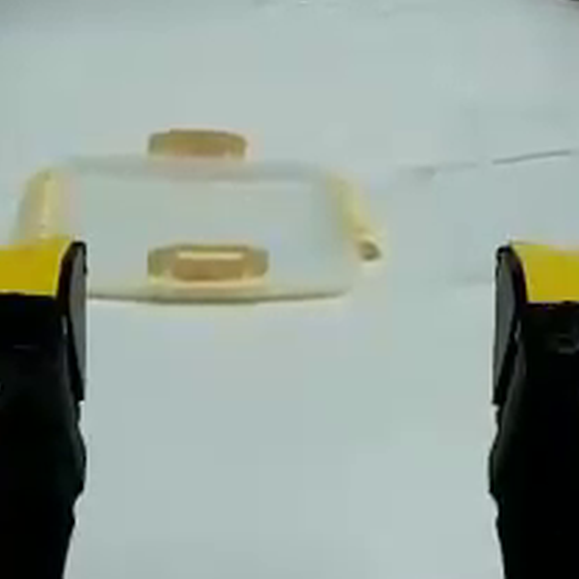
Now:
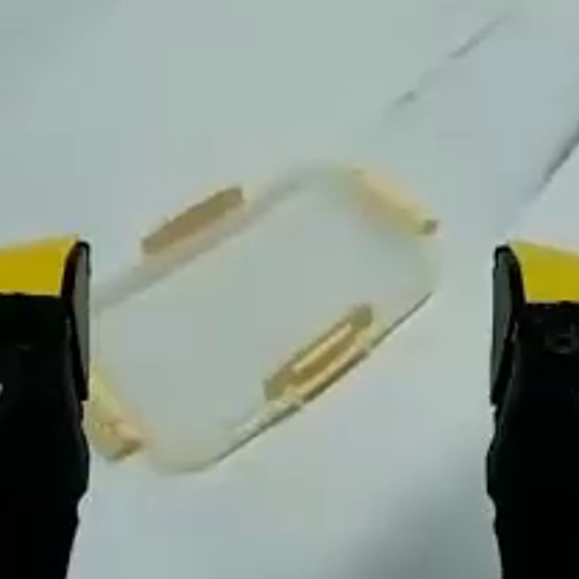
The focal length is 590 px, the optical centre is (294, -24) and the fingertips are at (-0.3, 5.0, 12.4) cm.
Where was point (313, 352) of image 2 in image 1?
[204, 252]
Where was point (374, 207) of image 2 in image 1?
[337, 216]
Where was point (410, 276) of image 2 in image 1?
[334, 275]
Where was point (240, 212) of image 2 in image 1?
[236, 165]
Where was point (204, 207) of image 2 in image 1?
[211, 136]
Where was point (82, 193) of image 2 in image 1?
[139, 110]
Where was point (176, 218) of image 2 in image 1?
[185, 131]
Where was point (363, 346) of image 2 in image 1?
[257, 291]
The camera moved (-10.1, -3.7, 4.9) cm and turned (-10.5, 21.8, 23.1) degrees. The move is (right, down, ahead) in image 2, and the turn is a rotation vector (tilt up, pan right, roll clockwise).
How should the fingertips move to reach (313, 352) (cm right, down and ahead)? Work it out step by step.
In image 1: (204, 252)
Lens distortion: large, but it mostly cancels out here
With the camera's turn undone = (204, 252) rotated by (10.5, -21.8, -23.1) degrees = (76, 210)
Parallax in x = 76 − 313 = -237 px
Pixels from centre = 76 − 294 = -218 px
Depth = (focal length × move right − pixels from centre × move ahead) ÷ parallax = (590 × (-10.1) − (-218) × 4.9) ÷ (-237) = (-5959 − (-1068.2)) ÷ (-237) = -4890.8 ÷ (-237) = 20.6 cm
Right of the camera ≈ 0.8 cm
Down from the camera ≈ 15.4 cm
From the fingertips = (right, down, depth) − fingertips = (0.8, 15.4, 20.6) − (-0.3, 5.0, 12.4) = (1.1, 10.4, 8.2) cm
Would the fingertips close on that exact spot? no
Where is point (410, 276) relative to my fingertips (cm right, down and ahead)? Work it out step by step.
In image 1: (334, 275)
Lens distortion: large, but it mostly cancels out here
With the camera's turn undone = (334, 275) rotated by (10.5, -21.8, -23.1) degrees = (204, 161)
Parallax in x = 204 − 410 = -206 px
Pixels from centre = 204 − 294 = -90 px
Depth = (focal length × move right − pixels from centre × move ahead) ÷ parallax = (590 × (-10.1) − (-90) × 4.9) ÷ (-206) = (-5959 − (-441)) ÷ (-206) = -5518 ÷ (-206) = 26.8 cm
Right of the camera ≈ 5.9 cm
Down from the camera ≈ 15.3 cm
From the fingertips = (right, down, depth) − fingertips = (5.9, 15.3, 26.8) − (-0.3, 5.0, 12.4) = (6.2, 10.3, 14.4) cm
Would the fingertips close on that exact spot? no
